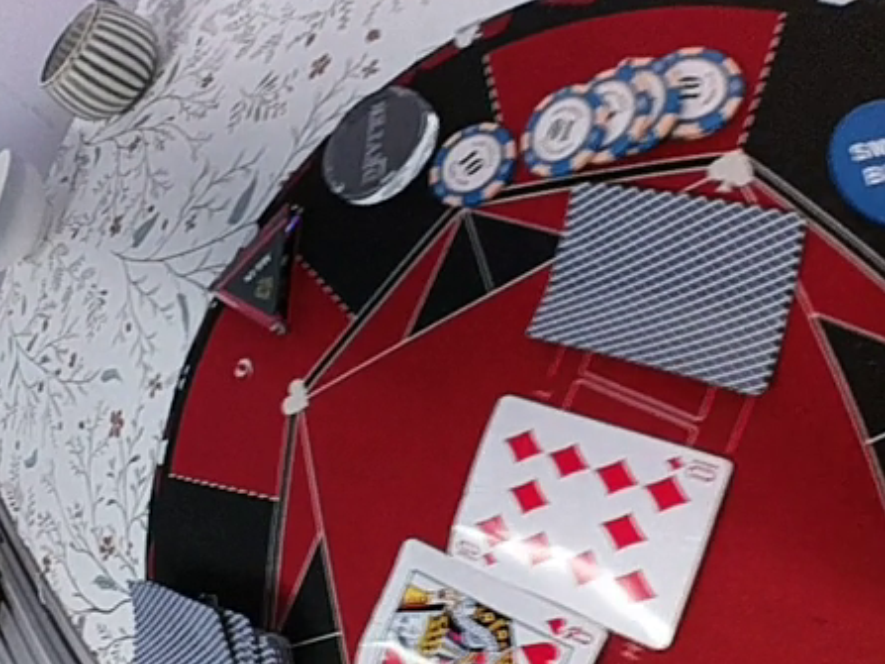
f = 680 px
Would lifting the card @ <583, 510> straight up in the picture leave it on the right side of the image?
Yes
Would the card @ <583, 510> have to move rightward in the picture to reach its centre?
No
